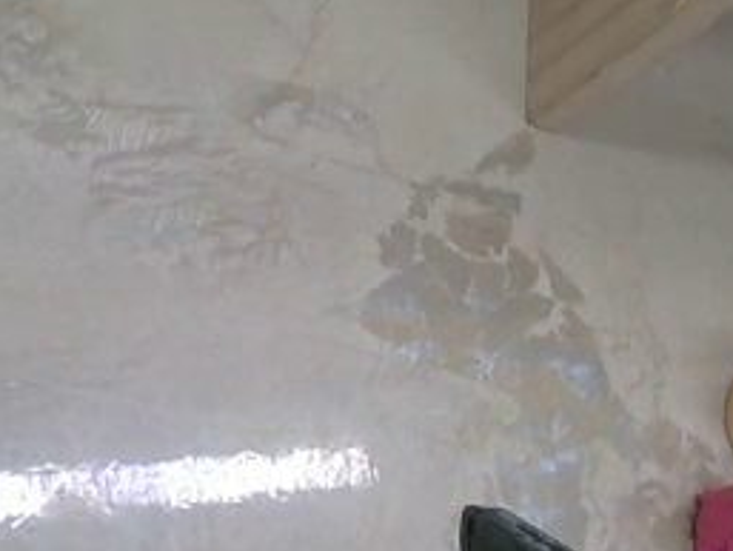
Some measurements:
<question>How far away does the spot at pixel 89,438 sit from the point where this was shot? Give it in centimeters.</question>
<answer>It's about 33.2 cm away.</answer>
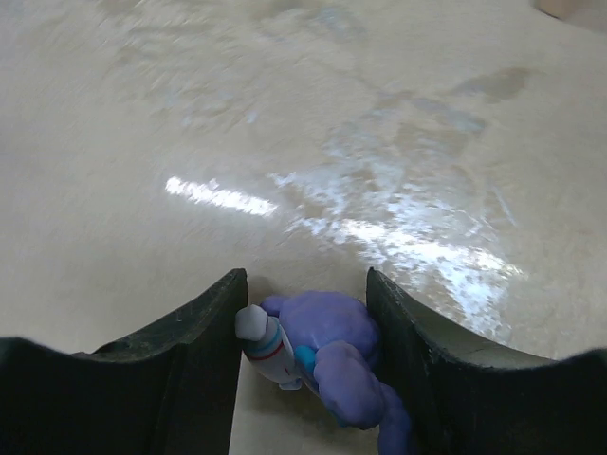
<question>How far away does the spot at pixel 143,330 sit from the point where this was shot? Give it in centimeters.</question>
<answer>It's about 8.7 cm away.</answer>
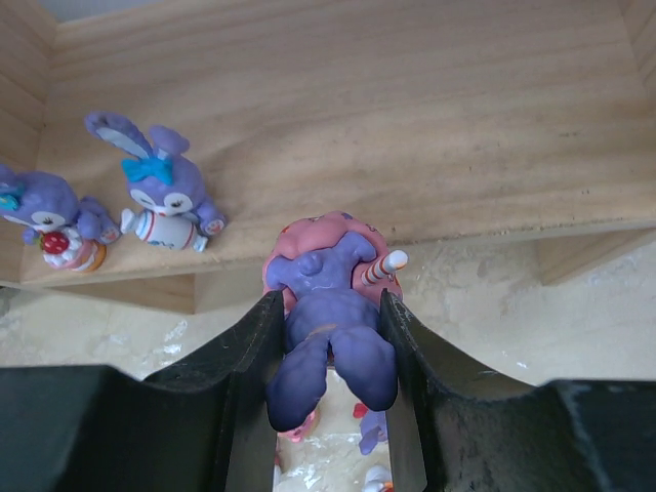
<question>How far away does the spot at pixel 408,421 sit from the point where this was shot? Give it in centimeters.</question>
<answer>It's about 8.7 cm away.</answer>
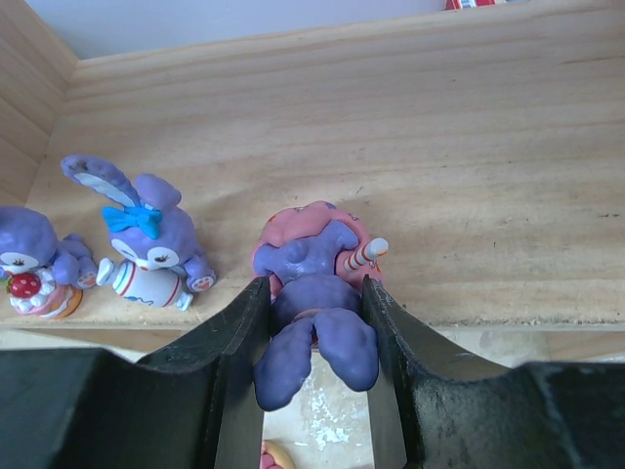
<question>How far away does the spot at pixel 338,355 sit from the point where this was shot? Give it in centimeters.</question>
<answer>It's about 10.1 cm away.</answer>
